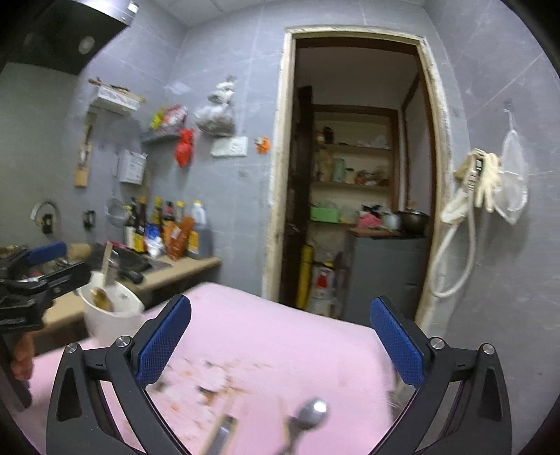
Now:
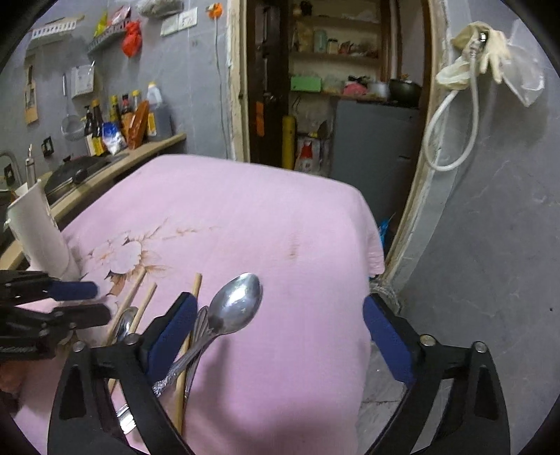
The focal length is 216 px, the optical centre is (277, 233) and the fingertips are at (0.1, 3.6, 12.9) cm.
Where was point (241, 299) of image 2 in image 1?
[319, 411]
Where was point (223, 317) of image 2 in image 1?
[311, 422]
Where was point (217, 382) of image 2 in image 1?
out of view
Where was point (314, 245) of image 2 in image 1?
[356, 377]
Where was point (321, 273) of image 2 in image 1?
[363, 396]
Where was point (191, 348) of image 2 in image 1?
[290, 440]
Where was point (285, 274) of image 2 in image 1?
[340, 396]
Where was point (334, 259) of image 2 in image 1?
[370, 386]
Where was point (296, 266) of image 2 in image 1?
[347, 391]
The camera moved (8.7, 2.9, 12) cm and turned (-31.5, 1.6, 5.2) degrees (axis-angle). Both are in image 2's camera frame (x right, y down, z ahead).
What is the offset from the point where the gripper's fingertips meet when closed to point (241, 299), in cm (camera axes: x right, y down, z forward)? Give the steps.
Match in image 1: (319, 411)
Lens distortion: too large to triangulate
Depth by eye ≈ 16.0 cm
Right of the camera ≈ -2.8 cm
Down from the camera ≈ 5.1 cm
From the fingertips = (right, down, depth) - fingertips = (-2.8, 5.1, 16.0) - (0.1, 3.6, 12.9) = (-2.9, 1.5, 3.1) cm
Would the fingertips close on that exact spot? no
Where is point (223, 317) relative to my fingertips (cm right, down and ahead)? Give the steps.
Match in image 1: (311, 422)
Lens distortion: too large to triangulate
Depth by eye ≈ 14.9 cm
Right of the camera ≈ -4.1 cm
Down from the camera ≈ 6.3 cm
From the fingertips = (right, down, depth) - fingertips = (-4.1, 6.3, 14.9) - (0.1, 3.6, 12.9) = (-4.2, 2.7, 2.0) cm
Would the fingertips close on that exact spot? no
